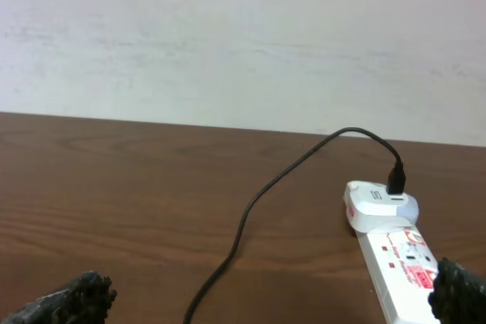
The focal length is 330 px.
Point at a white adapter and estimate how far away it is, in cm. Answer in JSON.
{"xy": [381, 213], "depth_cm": 33.0}
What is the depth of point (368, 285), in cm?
31.0
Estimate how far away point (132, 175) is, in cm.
45.4
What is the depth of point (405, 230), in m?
0.33
